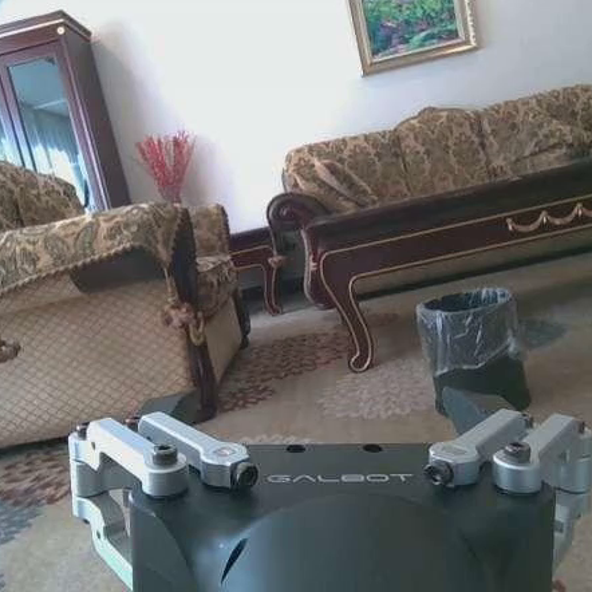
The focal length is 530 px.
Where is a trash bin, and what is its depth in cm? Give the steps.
Pixel: (468, 330)
Endpoints: (427, 360), (520, 346)
Size in the image = sqrt((520 - 427)**2 + (360 - 346)**2) = 94 px
Actual size ~ 20.3 cm
Depth = focal length * actual size / size in the image = 530 * 20.3 / 94 = 114.5 cm
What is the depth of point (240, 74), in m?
3.635
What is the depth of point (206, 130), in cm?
369.1
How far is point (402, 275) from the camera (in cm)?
277.2
